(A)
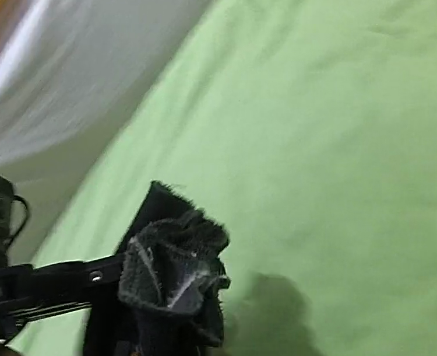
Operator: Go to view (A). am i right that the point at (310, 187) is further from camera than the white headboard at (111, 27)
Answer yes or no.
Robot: no
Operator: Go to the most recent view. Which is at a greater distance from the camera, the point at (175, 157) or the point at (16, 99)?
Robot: the point at (16, 99)
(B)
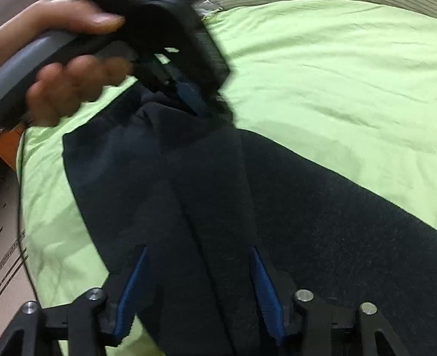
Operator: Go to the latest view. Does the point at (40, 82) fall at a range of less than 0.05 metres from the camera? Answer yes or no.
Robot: no
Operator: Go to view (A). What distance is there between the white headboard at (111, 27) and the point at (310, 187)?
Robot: 0.481 metres
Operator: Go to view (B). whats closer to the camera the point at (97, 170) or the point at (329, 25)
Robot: the point at (97, 170)
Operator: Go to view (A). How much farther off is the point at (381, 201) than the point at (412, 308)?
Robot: 0.055 metres
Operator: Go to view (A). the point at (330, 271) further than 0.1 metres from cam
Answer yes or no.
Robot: yes
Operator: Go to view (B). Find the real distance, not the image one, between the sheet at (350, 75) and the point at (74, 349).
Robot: 0.343 metres
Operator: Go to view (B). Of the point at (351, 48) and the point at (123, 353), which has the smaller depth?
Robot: the point at (123, 353)
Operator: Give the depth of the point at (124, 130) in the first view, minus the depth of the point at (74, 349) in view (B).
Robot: 0.582 metres
